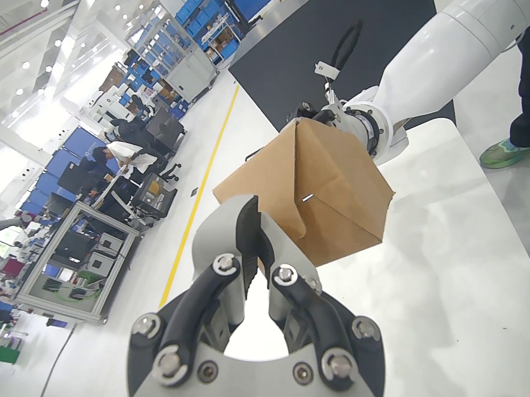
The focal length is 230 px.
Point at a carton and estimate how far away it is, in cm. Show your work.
Location: (334, 191)
Opposite edges: (266, 145), (358, 251)
Apparent span = √((358 − 266)² + (251 − 145)²) = 140 px
Real span ≈ 8.4 cm
Depth = focal length × real span / apparent span = 230 × 8.4 / 140 = 13.8 cm
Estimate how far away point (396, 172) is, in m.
0.443
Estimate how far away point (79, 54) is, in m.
5.336
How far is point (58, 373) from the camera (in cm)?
267.3
